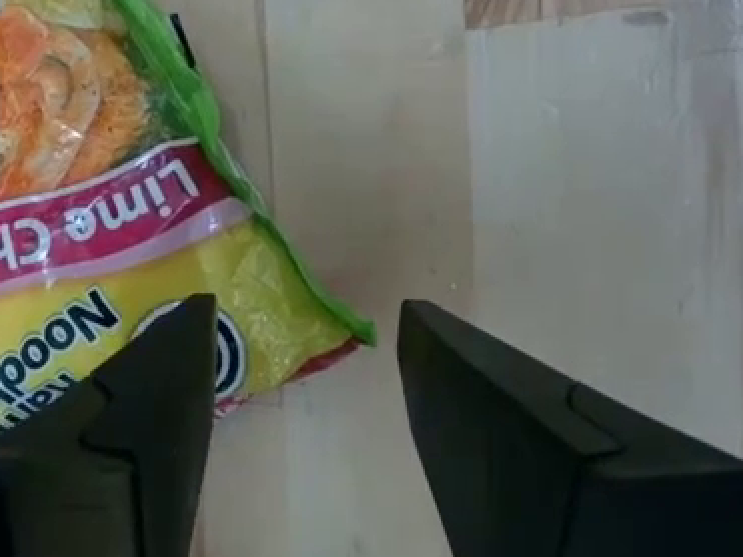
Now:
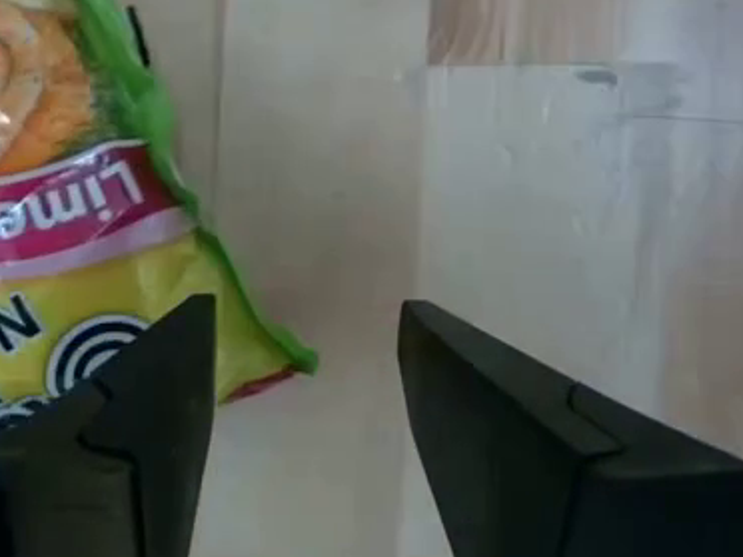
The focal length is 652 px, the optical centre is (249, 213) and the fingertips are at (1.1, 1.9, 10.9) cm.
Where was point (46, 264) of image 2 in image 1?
[117, 260]
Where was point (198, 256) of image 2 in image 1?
[256, 240]
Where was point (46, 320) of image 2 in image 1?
[122, 311]
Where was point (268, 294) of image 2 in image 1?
[328, 271]
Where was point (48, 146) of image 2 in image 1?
[109, 153]
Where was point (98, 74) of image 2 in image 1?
[150, 81]
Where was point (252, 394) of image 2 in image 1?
[321, 369]
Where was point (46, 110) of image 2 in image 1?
[105, 120]
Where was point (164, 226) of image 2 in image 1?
[221, 215]
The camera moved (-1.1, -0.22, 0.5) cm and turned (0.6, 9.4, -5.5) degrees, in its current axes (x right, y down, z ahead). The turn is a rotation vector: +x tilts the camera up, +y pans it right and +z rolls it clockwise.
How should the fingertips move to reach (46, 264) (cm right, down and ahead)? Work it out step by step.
Same point in image 1: (117, 260)
Lens distortion: small
Without the rotation = (117, 260) rotated by (-0.6, -9.4, 5.5) degrees = (-4, 251)
Disparity in x = -4 - 46 = -50 px
Pixels from centre = -4 - 249 = -253 px
Depth = (focal length * move right - pixels from centre * move ahead) / disparity = (652 * (-1.1) - (-253) * 0.5) / (-50) = (-717.2 - (-126.5)) / (-50) = -590.7 / (-50) = 11.8 cm
Right of the camera = (x - centre x) * depth / focal length = (46 - 249) * 11.8 / 652 = -3.7 cm
Down from the camera = (y - centre y) * depth / focal length = (264 - 213) * 11.8 / 652 = 0.9 cm
From the fingertips = (right, down, depth) - fingertips = (-3.7, 0.9, 11.8) - (1.1, 1.9, 10.9) = (-4.8, -1.0, 0.9) cm
Would closing now pinch that exact spot? maybe
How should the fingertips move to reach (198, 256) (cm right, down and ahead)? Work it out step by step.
Same point in image 1: (256, 240)
Lens distortion: small
Without the rotation = (256, 240) rotated by (-0.6, -9.4, 5.5) degrees = (145, 243)
Disparity in x = 145 - 198 = -53 px
Pixels from centre = 145 - 249 = -104 px
Depth = (focal length * move right - pixels from centre * move ahead) / disparity = (652 * (-1.1) - (-104) * 0.5) / (-53) = (-717.2 - (-52)) / (-53) = -665.2 / (-53) = 12.6 cm
Right of the camera = (x - centre x) * depth / focal length = (198 - 249) * 12.6 / 652 = -1.0 cm
Down from the camera = (y - centre y) * depth / focal length = (256 - 213) * 12.6 / 652 = 0.8 cm
From the fingertips = (right, down, depth) - fingertips = (-1.0, 0.8, 12.6) - (1.1, 1.9, 10.9) = (-2.1, -1.1, 1.7) cm
Would closing now pinch that exact spot? no
